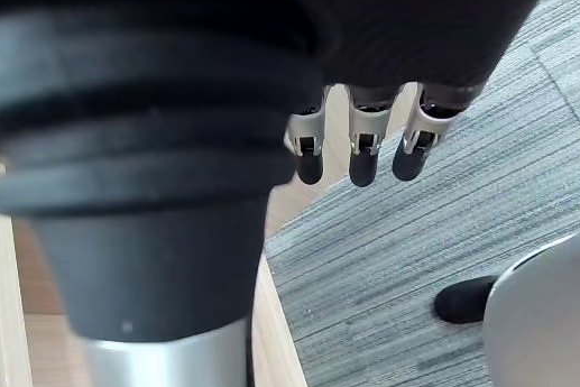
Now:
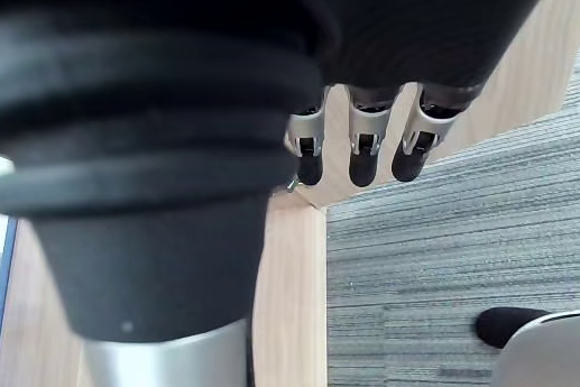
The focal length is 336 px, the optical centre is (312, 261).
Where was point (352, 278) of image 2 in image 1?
[309, 305]
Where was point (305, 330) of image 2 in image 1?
[279, 372]
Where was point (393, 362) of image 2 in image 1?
[373, 373]
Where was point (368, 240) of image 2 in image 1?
[312, 263]
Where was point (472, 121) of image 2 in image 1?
hidden
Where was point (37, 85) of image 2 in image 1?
on the gripper
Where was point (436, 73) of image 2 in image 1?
on the gripper
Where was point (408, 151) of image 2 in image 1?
on the gripper
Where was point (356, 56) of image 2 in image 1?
on the gripper
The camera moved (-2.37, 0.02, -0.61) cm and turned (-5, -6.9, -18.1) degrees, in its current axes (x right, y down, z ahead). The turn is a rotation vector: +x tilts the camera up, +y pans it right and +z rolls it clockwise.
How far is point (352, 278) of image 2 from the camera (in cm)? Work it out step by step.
In image 1: (309, 305)
Lens distortion: small
With the camera's turn undone = (309, 305) rotated by (5, 6.9, 18.1) degrees = (340, 279)
Disparity in x = 340 - 352 = -12 px
Pixels from centre = 340 - 312 = 28 px
Depth = (focal length · move right - pixels from centre · move ahead) / disparity = (336 · (-2.37) - 28 · (-0.61)) / (-12) = (-796.32 - (-17.08)) / (-12) = -779.24 / (-12) = 64.9 cm
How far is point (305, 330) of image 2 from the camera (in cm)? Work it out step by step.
In image 1: (279, 372)
Lens distortion: small
With the camera's turn undone = (279, 372) rotated by (5, 6.9, 18.1) degrees = (292, 331)
Disparity in x = 292 - 305 = -13 px
Pixels from centre = 292 - 312 = -20 px
Depth = (focal length · move right - pixels from centre · move ahead) / disparity = (336 · (-2.37) - (-20) · (-0.61)) / (-13) = (-796.32 - 12.2) / (-13) = -808.52 / (-13) = 62.2 cm
